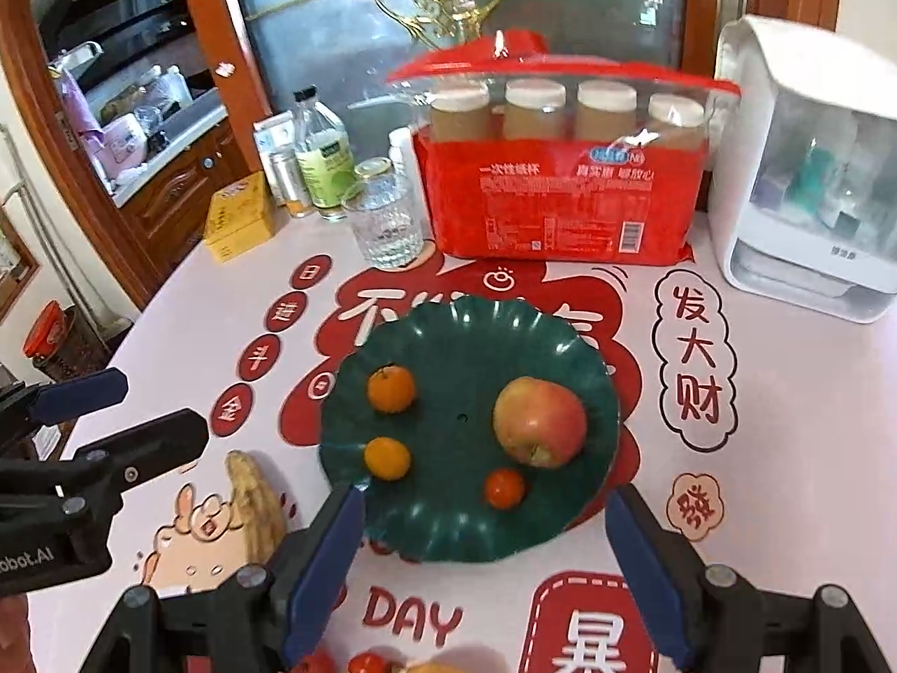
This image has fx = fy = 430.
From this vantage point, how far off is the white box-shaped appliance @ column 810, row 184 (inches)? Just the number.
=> 11.4
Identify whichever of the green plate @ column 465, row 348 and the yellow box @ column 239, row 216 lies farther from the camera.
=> yellow box
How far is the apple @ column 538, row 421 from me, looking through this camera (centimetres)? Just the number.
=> 28.2
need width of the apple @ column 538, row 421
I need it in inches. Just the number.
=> 2.7
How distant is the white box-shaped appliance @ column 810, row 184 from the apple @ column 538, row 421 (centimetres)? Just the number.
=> 35.0
